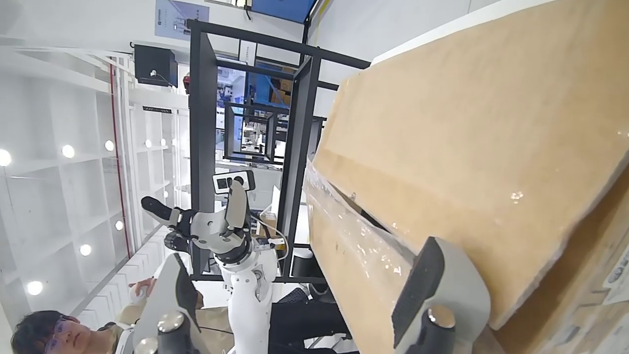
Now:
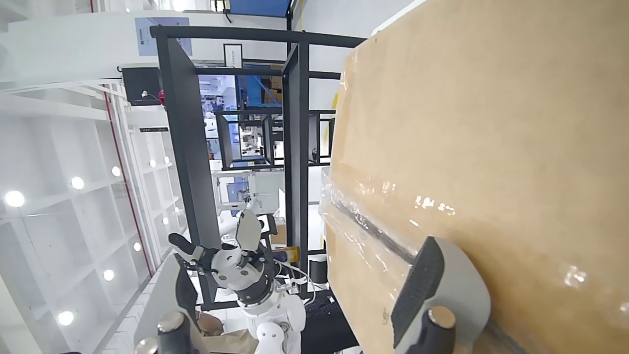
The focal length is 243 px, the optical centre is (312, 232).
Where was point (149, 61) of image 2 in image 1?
[164, 42]
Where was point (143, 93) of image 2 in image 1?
[152, 72]
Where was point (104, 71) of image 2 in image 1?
[117, 44]
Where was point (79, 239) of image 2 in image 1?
[61, 208]
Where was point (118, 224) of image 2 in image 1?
[102, 199]
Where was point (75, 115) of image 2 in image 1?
[77, 83]
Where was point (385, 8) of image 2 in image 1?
[395, 35]
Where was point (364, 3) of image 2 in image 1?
[377, 26]
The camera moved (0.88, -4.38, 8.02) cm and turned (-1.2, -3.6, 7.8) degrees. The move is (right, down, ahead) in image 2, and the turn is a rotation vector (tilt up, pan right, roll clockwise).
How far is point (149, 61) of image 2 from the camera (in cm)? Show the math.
Match in image 1: (164, 42)
Lens distortion: too large to triangulate
Estimated depth ≈ 280.8 cm
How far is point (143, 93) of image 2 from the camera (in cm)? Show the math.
Match in image 1: (152, 72)
Lens distortion: too large to triangulate
Estimated depth ≈ 297.4 cm
